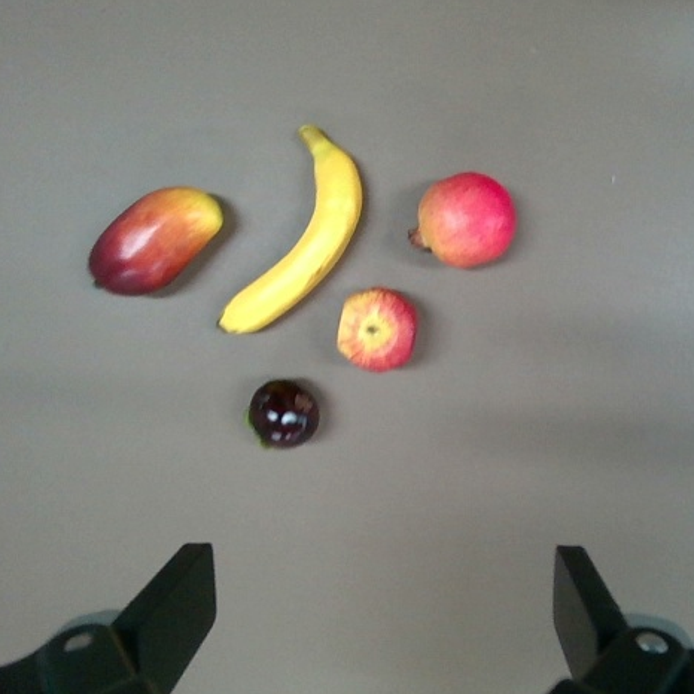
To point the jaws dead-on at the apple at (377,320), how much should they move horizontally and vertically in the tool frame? In gripper coordinates, pointing the fingers straight at the apple at (377,320) calls for a shift of 2.4 cm to the left and 6.5 cm up.
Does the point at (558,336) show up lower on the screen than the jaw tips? No.
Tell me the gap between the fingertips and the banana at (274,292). I estimate 35.8 cm.
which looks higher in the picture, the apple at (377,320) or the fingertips The apple at (377,320) is higher in the picture.
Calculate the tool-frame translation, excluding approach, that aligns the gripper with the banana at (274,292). It's 11.2 cm to the left and 8.8 cm up in the gripper's frame.
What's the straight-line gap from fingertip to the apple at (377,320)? Approximately 30.8 cm.
